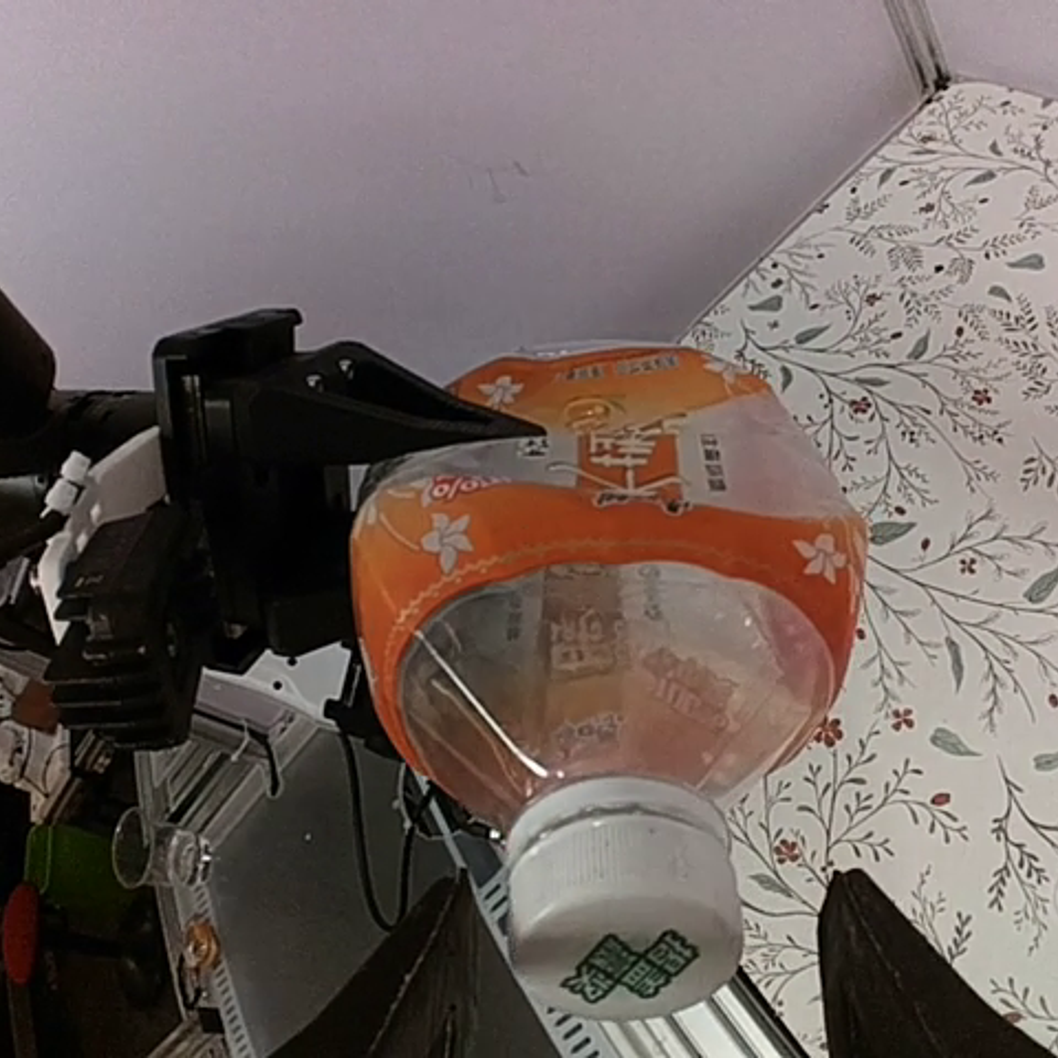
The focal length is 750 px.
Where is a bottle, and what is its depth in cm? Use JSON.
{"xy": [607, 607], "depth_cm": 12.1}
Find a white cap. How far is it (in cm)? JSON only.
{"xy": [622, 887], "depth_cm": 7.9}
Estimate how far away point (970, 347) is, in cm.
50.2
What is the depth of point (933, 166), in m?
0.60
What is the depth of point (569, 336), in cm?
66.6
